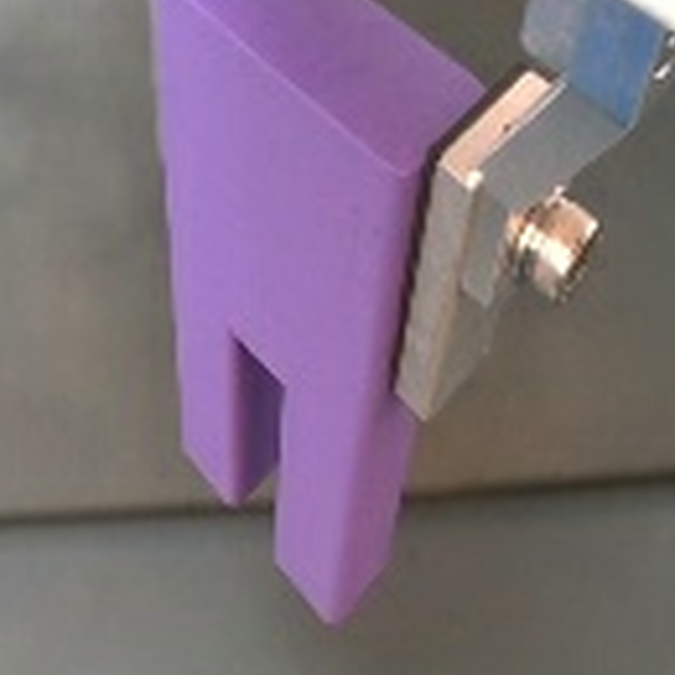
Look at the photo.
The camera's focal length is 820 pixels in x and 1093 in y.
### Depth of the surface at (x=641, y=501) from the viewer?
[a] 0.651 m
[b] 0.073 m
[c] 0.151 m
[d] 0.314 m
[d]

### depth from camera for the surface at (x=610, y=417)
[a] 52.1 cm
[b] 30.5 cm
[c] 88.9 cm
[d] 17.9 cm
[b]

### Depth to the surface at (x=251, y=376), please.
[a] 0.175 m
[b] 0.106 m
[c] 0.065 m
[a]

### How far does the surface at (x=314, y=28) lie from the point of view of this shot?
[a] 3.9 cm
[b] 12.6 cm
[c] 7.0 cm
[b]

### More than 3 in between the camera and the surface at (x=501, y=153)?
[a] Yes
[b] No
[a]

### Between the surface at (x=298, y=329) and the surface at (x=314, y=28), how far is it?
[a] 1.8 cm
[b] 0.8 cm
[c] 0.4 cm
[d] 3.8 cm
[d]

